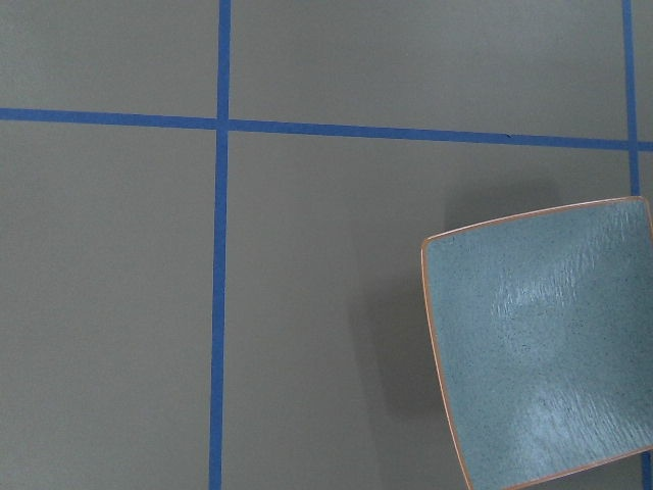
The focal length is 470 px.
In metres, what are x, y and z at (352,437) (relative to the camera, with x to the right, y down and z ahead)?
(0.023, 0.167, 0.416)

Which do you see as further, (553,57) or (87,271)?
(553,57)

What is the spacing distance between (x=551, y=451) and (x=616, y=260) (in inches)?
6.65

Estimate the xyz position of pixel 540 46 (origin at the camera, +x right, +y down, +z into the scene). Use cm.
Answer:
(21.2, -19.9, 46.8)

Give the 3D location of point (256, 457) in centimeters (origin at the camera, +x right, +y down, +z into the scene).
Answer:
(-5.9, 18.0, 40.3)

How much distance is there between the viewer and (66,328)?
388 mm

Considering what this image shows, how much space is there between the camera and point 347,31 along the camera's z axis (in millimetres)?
440

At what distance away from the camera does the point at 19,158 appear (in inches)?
15.41

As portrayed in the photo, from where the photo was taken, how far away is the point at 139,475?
389 mm

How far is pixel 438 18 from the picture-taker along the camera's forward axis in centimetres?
45.4

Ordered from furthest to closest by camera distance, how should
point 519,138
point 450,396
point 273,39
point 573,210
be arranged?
point 519,138, point 273,39, point 573,210, point 450,396

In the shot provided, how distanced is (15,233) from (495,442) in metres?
0.42

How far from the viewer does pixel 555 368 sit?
0.40m

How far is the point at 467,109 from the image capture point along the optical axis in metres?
0.45

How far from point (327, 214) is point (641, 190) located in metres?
0.32

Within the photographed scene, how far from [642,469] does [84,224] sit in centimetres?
56.1

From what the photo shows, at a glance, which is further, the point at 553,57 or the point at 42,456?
the point at 553,57

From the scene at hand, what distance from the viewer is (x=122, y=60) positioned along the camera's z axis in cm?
40.9

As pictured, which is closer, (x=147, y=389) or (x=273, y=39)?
(x=147, y=389)

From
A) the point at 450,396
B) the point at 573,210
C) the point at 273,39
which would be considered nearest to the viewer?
the point at 450,396

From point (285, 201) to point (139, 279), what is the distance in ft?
0.46

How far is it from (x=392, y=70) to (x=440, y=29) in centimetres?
6.5

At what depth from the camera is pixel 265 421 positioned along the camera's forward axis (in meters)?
0.41
